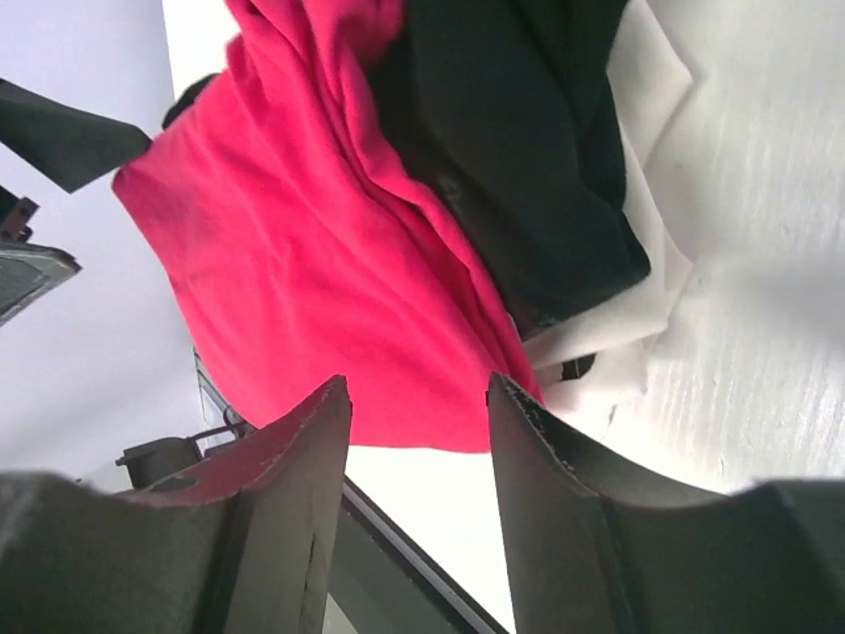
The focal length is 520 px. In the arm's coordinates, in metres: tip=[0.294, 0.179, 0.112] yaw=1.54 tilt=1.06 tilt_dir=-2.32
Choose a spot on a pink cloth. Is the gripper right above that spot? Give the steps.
Pink cloth: pixel (314, 264)
Spot straight below the gripper: (529, 353)
Error right in the image ~ -0.094 m
Error up in the image ~ 0.022 m
Image right, in the arm's axes = (cos(yaw), sin(yaw)) = (cos(1.54), sin(1.54)) = (0.031, 1.000)
Image up, in the arm's axes = (-sin(yaw), cos(yaw)) = (-1.000, 0.031)
Move = error right * image right + error up * image up = -0.094 * (0.031, 1.000) + 0.022 * (-1.000, 0.031) = (-0.025, -0.093) m
Target = tip + move = (0.294, 0.179) + (-0.025, -0.093) = (0.269, 0.086) m
Distance to move = sqrt((-0.025)**2 + (-0.093)**2) = 0.096 m
Lined up (within 0.02 m)? 0.096 >= 0.02, so no
